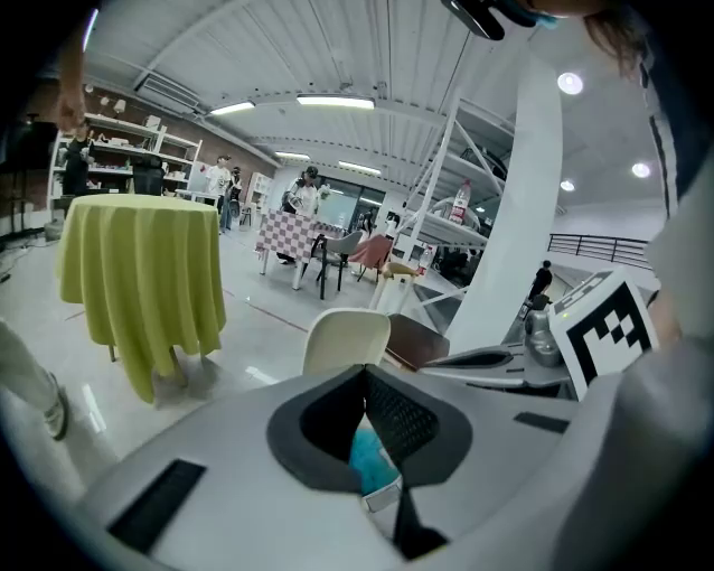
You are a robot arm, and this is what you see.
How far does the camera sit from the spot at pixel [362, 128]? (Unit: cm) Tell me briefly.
265 centimetres.
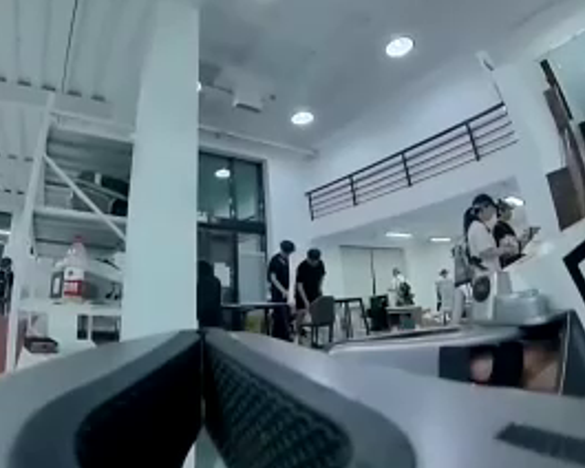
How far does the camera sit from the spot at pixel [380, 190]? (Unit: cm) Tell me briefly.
744 centimetres.
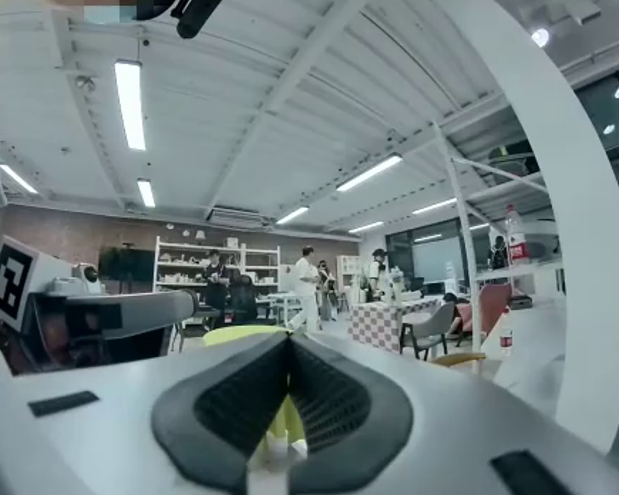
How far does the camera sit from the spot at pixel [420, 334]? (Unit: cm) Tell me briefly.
170 centimetres.
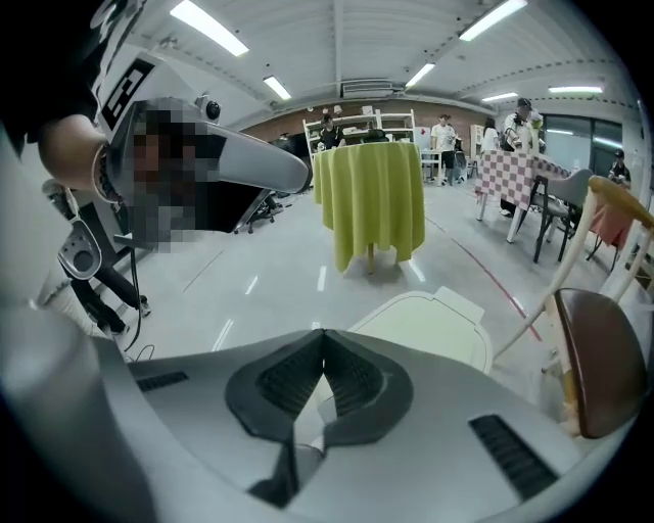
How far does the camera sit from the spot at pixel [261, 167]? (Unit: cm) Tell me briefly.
9 centimetres.
